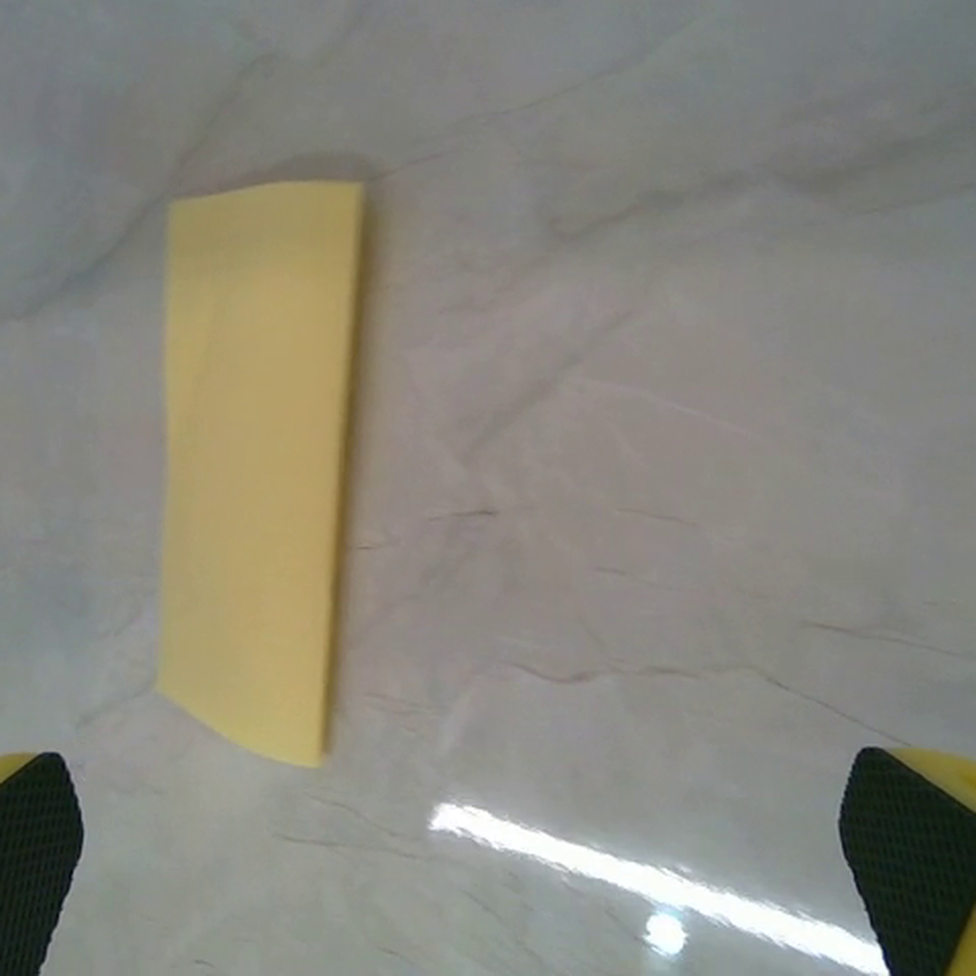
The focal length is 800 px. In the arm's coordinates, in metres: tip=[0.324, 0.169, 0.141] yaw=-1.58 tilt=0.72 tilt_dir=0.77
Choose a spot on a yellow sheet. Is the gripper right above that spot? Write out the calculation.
Yellow sheet: at (263, 259)
Going straight down, the gripper lands at: (725, 640)
Error right in the image ≈ -0.157 m
Error up in the image ≈ 0.127 m
Image right, in the arm's axes = (cos(yaw), sin(yaw)) = (cos(-1.58), sin(-1.58)) = (-0.009, -1.000)
Image up, in the arm's axes = (-sin(yaw), cos(yaw)) = (1.000, -0.009)
Move = error right × image right + error up × image up = -0.157 × (-0.009, -1.000) + 0.127 × (1.000, -0.009) = (0.128, 0.156) m
Goal = tip + move = (0.324, 0.169) + (0.128, 0.156) = (0.452, 0.325) m
Length of the move = √(0.128² + 0.156²) = 0.202 m
Lined up (within 0.02 m)? 0.202 ≥ 0.02, so no
